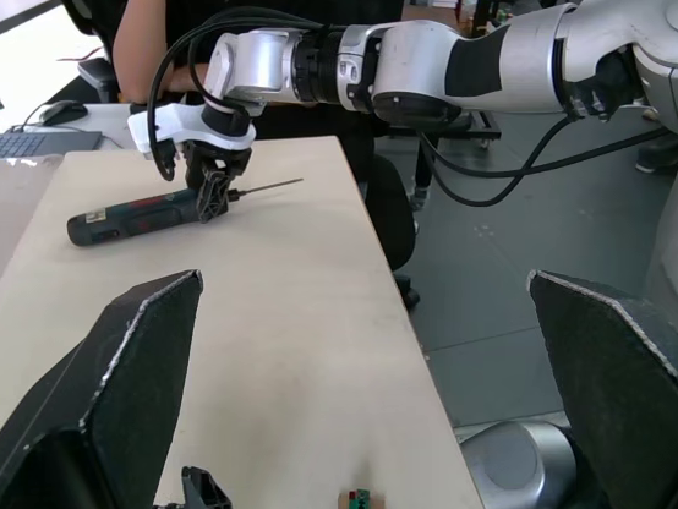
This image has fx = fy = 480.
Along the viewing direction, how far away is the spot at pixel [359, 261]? It's roughly 0.496 meters from the lens.
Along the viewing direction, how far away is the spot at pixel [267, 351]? It's roughly 0.405 meters from the lens.
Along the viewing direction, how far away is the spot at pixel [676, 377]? It's roughly 0.063 meters from the lens.
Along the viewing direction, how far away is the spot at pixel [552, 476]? It's roughly 0.434 meters from the lens.
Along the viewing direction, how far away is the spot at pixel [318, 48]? It's roughly 0.393 meters from the lens.
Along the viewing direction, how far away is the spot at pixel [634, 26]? It's roughly 0.267 meters from the lens.
